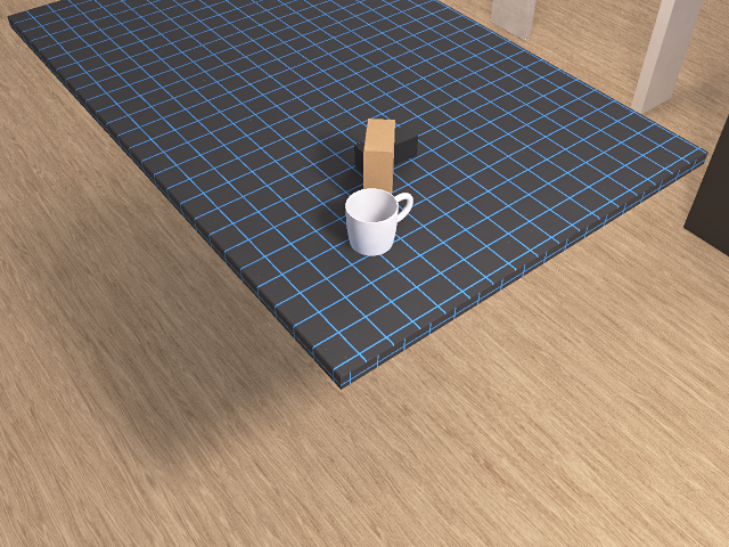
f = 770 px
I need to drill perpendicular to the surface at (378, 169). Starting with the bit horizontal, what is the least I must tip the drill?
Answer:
0 degrees
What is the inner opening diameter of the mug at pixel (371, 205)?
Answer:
8 centimetres
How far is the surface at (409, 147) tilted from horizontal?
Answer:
90 degrees
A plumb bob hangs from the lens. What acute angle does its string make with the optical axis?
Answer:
44 degrees
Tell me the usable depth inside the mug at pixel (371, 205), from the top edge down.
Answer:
7 centimetres
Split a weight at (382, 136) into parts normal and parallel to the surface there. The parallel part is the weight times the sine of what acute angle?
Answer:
0 degrees
